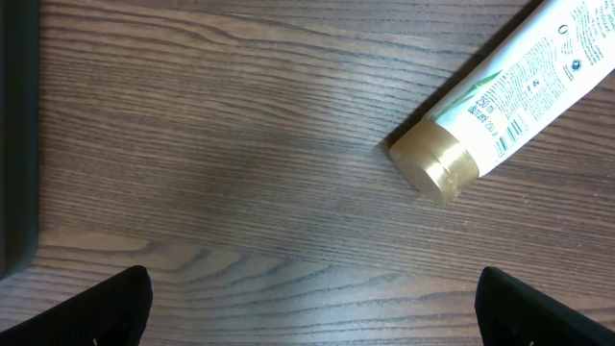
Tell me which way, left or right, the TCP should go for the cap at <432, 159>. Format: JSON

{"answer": "right"}

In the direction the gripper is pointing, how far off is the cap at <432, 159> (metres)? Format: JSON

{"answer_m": 0.086}

